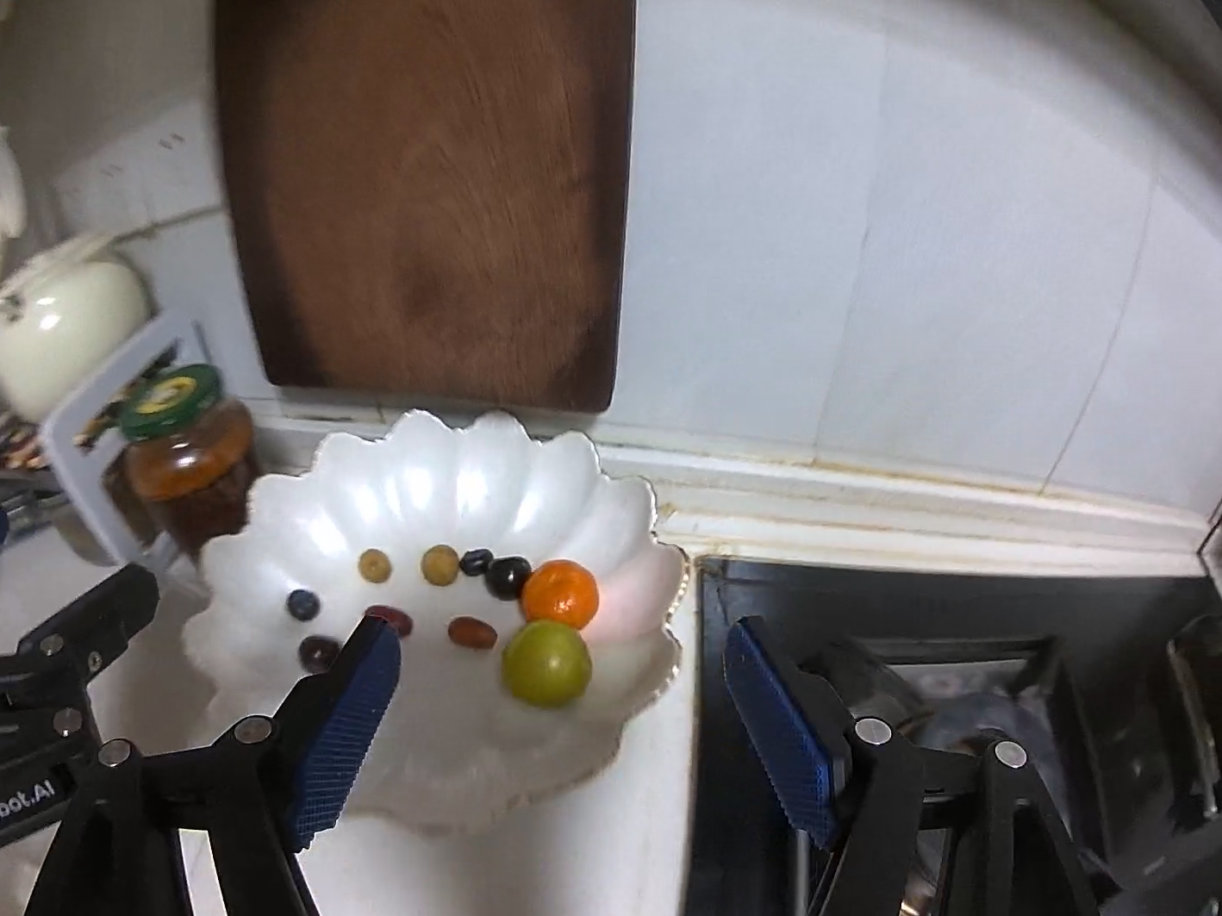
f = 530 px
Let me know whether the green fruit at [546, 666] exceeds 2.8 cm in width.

Yep

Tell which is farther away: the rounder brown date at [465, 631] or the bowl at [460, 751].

The rounder brown date

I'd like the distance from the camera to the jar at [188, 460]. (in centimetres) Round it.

About 27 cm

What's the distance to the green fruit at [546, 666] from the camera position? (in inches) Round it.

About 10 in

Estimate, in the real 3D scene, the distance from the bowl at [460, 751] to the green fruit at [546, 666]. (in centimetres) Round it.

About 7 cm

